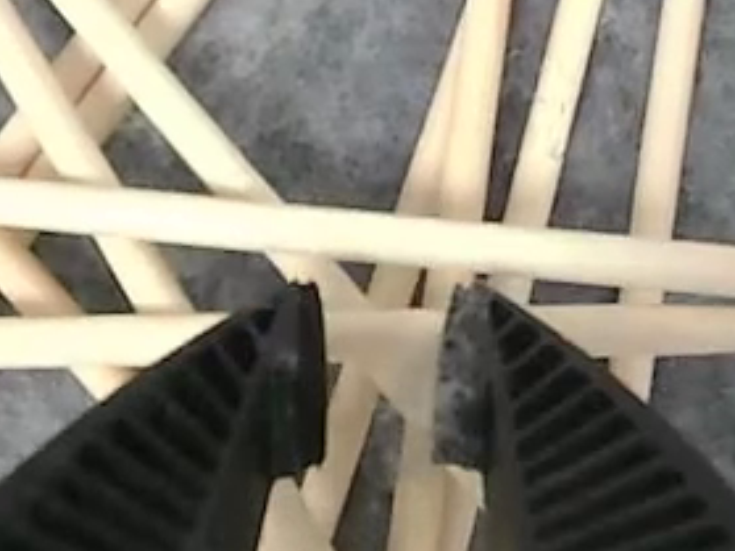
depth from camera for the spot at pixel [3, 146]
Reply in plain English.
It's about 6.1 inches away.
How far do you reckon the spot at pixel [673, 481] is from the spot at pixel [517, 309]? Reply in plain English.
Roughly 1.2 inches in a straight line.
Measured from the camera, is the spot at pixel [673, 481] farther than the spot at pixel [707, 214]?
No
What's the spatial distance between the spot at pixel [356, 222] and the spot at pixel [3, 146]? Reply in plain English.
Roughly 1.9 inches in a straight line.
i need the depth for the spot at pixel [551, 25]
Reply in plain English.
Somewhere near 6.2 inches.
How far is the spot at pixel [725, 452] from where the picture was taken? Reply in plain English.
It's 6.0 inches away.
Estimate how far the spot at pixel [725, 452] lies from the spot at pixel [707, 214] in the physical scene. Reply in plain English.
They're about 1.2 inches apart.
